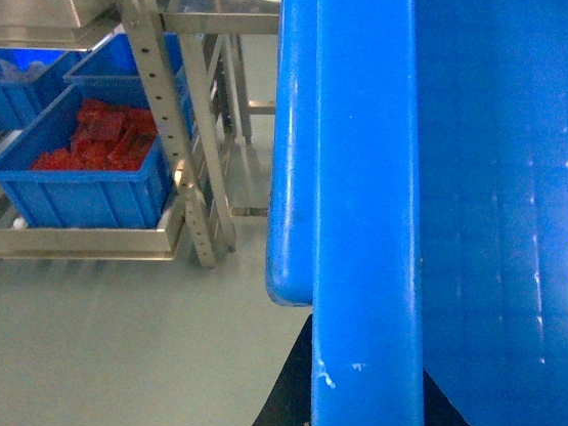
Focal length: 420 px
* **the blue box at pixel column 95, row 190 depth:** 39.9 inches
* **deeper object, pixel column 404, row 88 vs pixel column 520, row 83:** pixel column 520, row 83
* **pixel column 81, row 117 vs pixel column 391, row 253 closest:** pixel column 391, row 253
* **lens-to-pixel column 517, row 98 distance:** 8.9 inches
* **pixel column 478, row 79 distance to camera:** 9.0 inches
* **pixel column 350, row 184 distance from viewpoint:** 2.6 inches
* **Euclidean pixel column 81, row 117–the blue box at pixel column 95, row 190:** 17.1 inches
